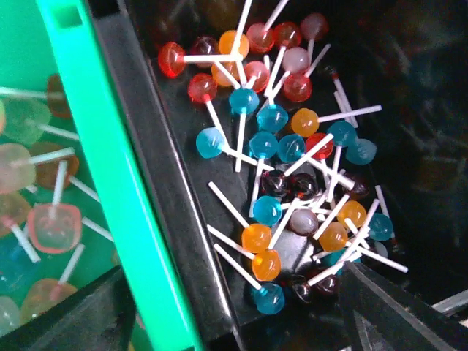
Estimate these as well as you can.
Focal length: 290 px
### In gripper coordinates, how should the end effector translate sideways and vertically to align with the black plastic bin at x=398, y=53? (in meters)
0.069 to the right / 0.069 up

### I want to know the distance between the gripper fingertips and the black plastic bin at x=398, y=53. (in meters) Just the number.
0.115

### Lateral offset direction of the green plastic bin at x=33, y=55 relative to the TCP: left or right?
left

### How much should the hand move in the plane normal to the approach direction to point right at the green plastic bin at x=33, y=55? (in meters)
0.084 to the left / 0.068 up

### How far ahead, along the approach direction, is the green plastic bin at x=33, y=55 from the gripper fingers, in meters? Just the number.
0.055

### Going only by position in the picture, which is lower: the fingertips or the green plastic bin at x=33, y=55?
the fingertips

